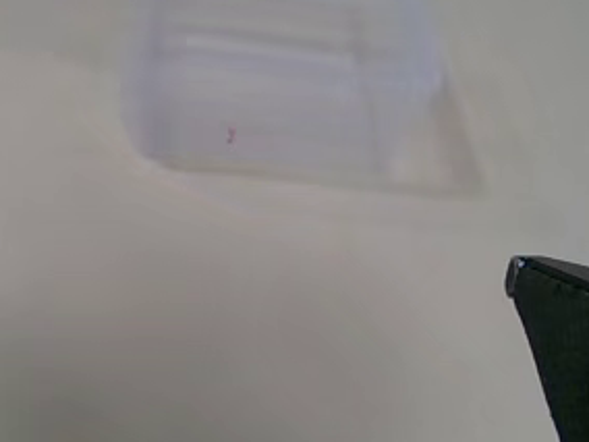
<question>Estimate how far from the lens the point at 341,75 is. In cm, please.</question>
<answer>It's 35.3cm away.</answer>
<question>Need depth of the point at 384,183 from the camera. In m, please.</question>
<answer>Maybe 0.305m.</answer>
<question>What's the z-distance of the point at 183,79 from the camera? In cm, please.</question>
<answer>33.3cm from the camera.</answer>
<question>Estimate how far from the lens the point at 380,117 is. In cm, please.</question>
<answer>Estimated at 33.5cm.</answer>
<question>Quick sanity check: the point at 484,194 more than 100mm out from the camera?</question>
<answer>Yes.</answer>
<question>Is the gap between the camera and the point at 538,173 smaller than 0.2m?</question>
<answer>No.</answer>
